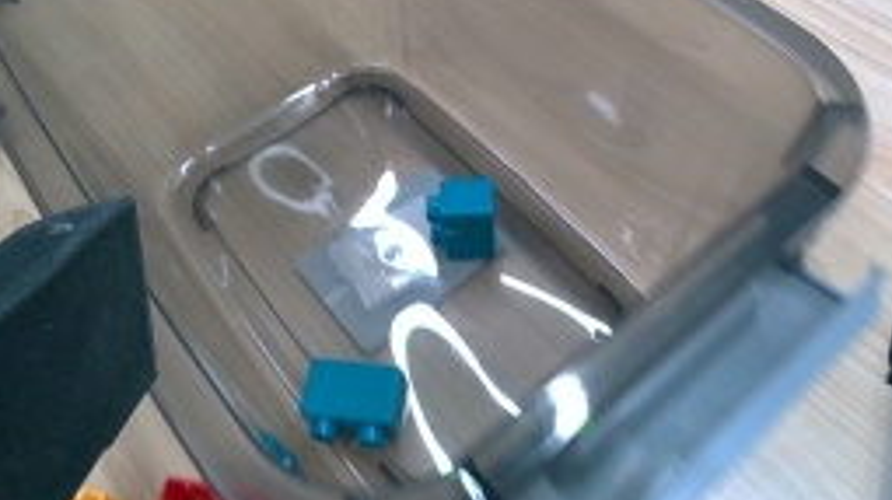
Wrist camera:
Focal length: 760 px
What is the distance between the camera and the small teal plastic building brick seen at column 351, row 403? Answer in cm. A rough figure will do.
25 centimeters, roughly.
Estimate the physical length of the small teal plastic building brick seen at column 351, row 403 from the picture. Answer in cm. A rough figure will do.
That's around 3 centimeters.
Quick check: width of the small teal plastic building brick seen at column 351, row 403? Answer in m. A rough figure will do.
Approximately 0.02 meters.
